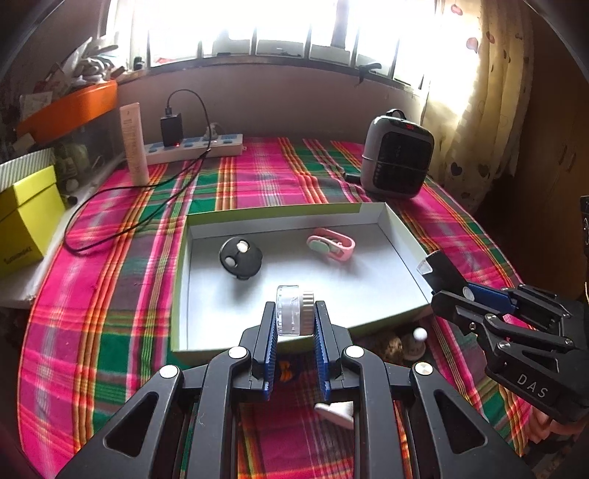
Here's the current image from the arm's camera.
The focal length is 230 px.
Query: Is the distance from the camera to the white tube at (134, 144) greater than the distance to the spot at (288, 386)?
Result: Yes.
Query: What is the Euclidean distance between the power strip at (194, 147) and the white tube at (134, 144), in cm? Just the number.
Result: 13.8
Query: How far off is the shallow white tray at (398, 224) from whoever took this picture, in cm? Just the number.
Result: 25.2
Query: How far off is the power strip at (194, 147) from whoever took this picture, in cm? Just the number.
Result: 38.6
